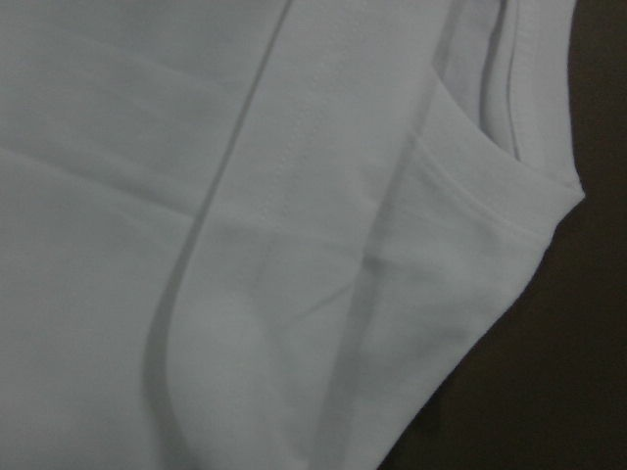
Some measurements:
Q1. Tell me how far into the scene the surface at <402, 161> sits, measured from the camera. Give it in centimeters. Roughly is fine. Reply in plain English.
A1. The depth of the surface at <402, 161> is 16 centimeters.

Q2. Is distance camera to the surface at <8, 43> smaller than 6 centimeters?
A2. No.

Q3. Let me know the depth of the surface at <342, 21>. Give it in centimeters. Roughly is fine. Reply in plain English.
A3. The range from the camera to the surface at <342, 21> is 15 centimeters.

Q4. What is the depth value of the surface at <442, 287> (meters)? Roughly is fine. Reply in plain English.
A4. The surface at <442, 287> is at a depth of 0.16 meters.

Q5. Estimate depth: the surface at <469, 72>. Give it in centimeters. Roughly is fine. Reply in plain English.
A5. From the viewpoint of this photo, the surface at <469, 72> is 16 centimeters away.

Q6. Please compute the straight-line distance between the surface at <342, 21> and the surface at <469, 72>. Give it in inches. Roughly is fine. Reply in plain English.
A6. In the real scene, the surface at <342, 21> and the surface at <469, 72> are separated by 2 inches, point to point.

